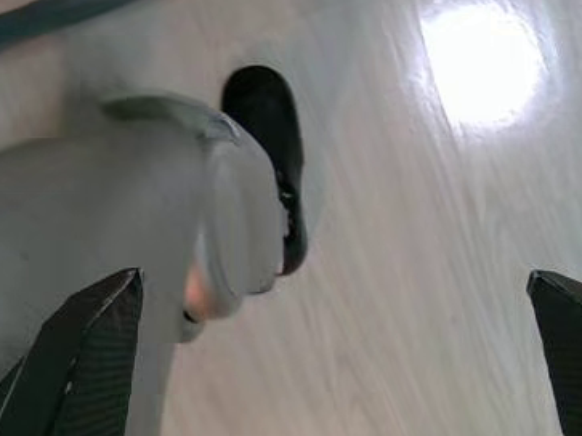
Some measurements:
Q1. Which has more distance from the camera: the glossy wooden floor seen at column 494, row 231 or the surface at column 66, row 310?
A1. the glossy wooden floor seen at column 494, row 231

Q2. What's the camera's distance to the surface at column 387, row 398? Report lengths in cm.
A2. 63.9 cm

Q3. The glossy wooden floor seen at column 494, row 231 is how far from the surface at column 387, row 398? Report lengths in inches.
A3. 7.6 in

